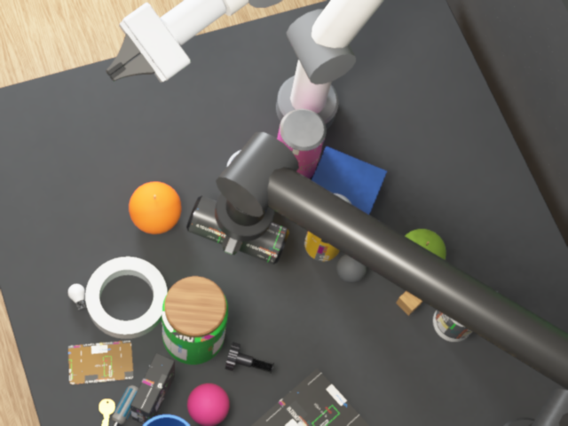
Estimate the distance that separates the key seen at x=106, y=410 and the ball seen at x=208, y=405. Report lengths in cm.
14
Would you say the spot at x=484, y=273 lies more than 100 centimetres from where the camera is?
Yes.
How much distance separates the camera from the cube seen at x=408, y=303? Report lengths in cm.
153
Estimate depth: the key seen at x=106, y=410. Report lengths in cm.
145
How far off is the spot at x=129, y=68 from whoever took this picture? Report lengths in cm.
131
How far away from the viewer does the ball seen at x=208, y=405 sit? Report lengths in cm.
142
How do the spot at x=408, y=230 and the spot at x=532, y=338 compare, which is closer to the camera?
spot at x=532, y=338
